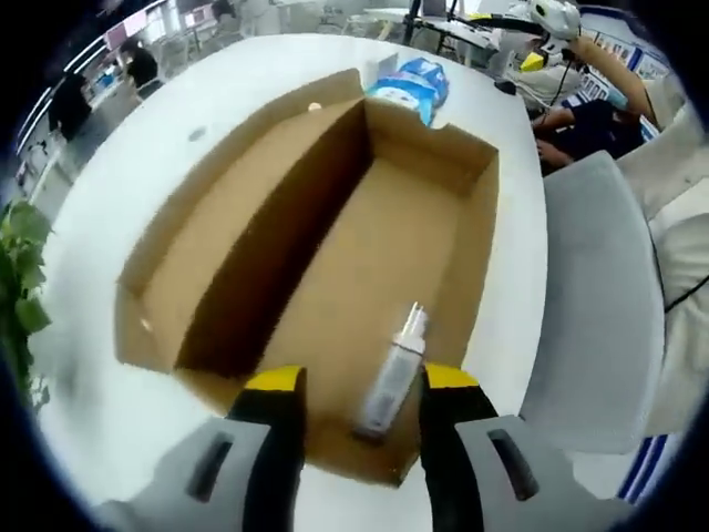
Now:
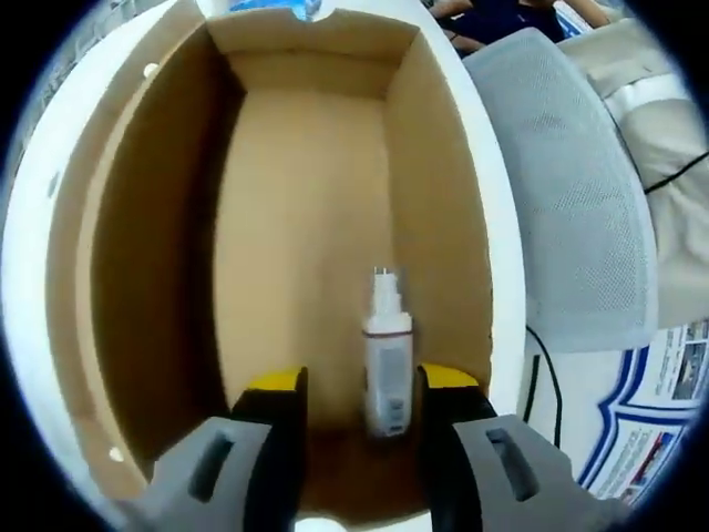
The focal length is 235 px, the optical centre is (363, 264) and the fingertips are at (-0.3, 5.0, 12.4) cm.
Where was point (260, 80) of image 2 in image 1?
[387, 155]
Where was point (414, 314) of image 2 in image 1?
[430, 345]
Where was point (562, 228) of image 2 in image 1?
[584, 336]
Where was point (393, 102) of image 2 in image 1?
[470, 202]
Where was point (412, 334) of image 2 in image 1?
[422, 356]
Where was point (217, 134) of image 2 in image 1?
[344, 187]
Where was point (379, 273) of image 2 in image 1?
[417, 308]
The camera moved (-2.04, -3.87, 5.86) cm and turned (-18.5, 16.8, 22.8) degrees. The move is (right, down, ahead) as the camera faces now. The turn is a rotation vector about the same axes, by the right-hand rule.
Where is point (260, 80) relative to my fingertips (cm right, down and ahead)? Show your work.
Match in image 1: (387, 155)
Lens distortion: too large to triangulate
Depth: about 13.6 cm
Right of the camera: about -8.5 cm
Down from the camera: about -15.3 cm
Offset = (right, down, depth) - fingertips = (-8.5, -15.3, 13.6) - (-0.3, 5.0, 12.4) = (-8.2, -20.3, 1.2) cm
Between the fingers? no
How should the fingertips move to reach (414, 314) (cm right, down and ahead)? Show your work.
Match in image 1: (430, 345)
Lens distortion: small
With the camera's turn undone = (430, 345) rotated by (18.5, -16.8, -22.8) degrees = (369, 250)
Parallax in y = 250 - 314 = -64 px
Pixels from centre = 250 - 264 = -14 px
Depth = (focal length * move down - pixels from centre * move ahead) / parallax = (235 * (-3.87) - (-14) * 5.86) / (-64) = (-909.45 - (-82.04)) / (-64) = -827.41 / (-64) = 12.9 cm
Right of the camera = (x - centre x) * depth / focal length = (414 - 363) * 12.9 / 235 = 2.8 cm
Down from the camera = (y - centre y) * depth / focal length = (314 - 264) * 12.9 / 235 = 2.7 cm
Offset = (right, down, depth) - fingertips = (2.8, 2.7, 12.9) - (-0.3, 5.0, 12.4) = (3.1, -2.3, 0.5) cm
Between the fingers? no
